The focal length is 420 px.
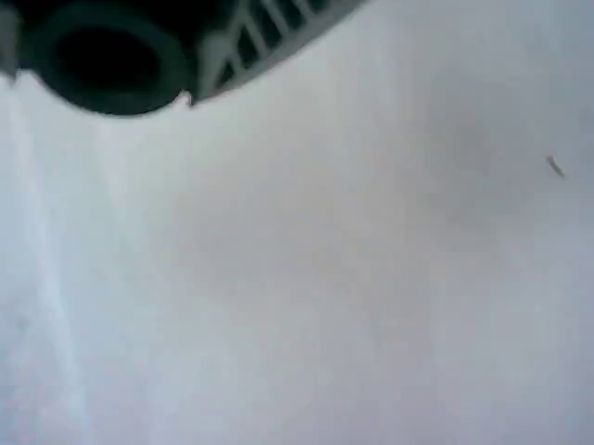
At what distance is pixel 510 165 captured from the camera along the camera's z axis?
7.83 inches

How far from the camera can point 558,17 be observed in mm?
193

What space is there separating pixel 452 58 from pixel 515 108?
1.47 inches

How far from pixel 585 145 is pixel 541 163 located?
0.02 metres

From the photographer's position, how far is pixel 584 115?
7.62 inches

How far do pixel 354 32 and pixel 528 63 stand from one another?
8.2 centimetres

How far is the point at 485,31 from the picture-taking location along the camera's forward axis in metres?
0.20

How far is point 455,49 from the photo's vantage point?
20.0cm

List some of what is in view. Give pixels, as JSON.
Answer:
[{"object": "black sleeve", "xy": [103, 56]}]

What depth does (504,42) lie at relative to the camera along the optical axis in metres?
0.20

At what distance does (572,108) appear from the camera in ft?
0.64

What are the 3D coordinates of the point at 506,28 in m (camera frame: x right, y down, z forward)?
(0.100, -0.087, 0.197)

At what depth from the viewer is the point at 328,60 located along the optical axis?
0.689ft

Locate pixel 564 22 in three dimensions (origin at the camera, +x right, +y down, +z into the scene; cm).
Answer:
(12.5, -8.9, 19.2)
